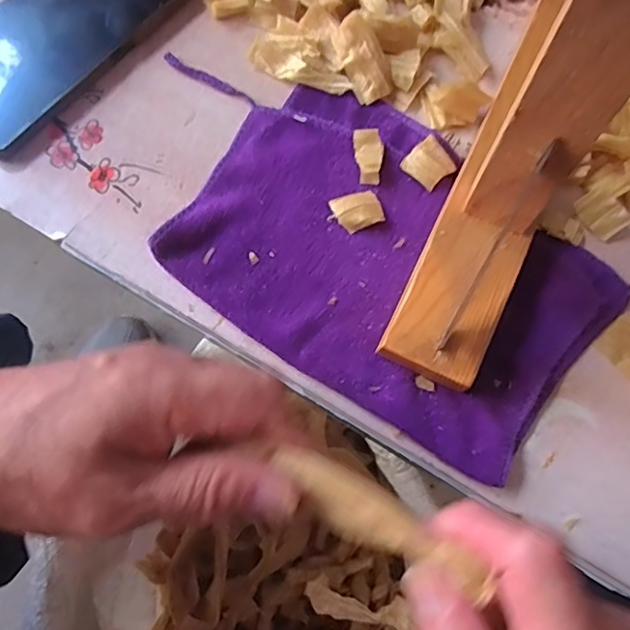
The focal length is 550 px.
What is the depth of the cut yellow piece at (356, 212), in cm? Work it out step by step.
Edges: (334, 219), (380, 201)
Actual size ~ 2.6 cm
Size in the image = sqrt((380 - 334)**2 + (219 - 201)**2) = 49 px
Distance = focal length * actual size / size in the image = 550 * 2.6 / 49 = 29.2 cm
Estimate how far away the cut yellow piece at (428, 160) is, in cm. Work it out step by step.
Edges: (410, 176), (444, 148)
Actual size ~ 2.4 cm
Size in the image = sqrt((444 - 410)**2 + (176 - 148)**2) = 44 px
Distance = focal length * actual size / size in the image = 550 * 2.4 / 44 = 30.0 cm
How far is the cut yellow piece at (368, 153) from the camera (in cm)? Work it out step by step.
Edges: (367, 128), (372, 185)
Actual size ~ 3.1 cm
Size in the image = sqrt((372 - 367)**2 + (185 - 128)**2) = 57 px
Distance = focal length * actual size / size in the image = 550 * 3.1 / 57 = 29.9 cm
